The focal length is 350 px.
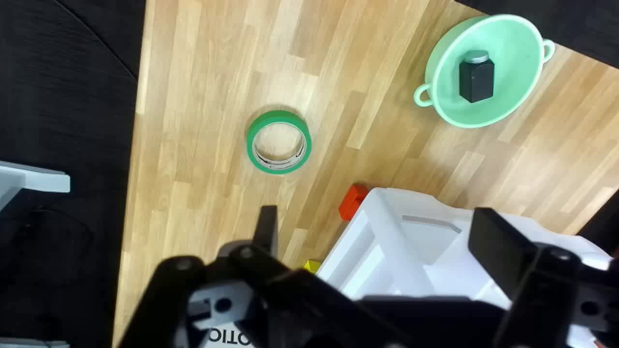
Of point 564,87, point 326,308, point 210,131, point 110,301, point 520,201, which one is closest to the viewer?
point 326,308

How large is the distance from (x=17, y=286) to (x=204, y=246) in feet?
5.257

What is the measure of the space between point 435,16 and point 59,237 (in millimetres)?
1716

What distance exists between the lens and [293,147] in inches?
22.78

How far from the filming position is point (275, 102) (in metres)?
0.534

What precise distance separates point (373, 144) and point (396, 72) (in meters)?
0.122

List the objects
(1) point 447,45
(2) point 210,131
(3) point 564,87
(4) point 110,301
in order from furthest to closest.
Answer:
(4) point 110,301
(3) point 564,87
(2) point 210,131
(1) point 447,45

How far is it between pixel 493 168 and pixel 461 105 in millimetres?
167

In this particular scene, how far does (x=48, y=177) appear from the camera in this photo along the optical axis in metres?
1.300

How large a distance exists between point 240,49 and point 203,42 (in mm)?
48

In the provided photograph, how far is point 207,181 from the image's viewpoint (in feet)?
1.953

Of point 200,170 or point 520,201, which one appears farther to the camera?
point 520,201

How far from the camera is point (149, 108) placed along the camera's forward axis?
0.514 m

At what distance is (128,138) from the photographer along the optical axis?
1.343m

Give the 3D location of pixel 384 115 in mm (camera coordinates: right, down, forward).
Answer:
(121, -96, 569)

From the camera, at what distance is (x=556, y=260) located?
112 millimetres

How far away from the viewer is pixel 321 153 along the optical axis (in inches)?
23.33

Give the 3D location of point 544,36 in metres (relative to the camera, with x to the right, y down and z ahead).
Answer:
(0.903, -0.533, 1.360)

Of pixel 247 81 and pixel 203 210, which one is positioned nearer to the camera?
pixel 247 81

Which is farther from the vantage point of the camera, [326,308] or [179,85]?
[179,85]

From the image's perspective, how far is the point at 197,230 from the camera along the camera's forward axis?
0.650 meters

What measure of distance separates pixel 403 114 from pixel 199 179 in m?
0.351

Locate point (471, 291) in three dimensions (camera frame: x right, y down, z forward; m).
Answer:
(0.194, 0.139, 0.425)
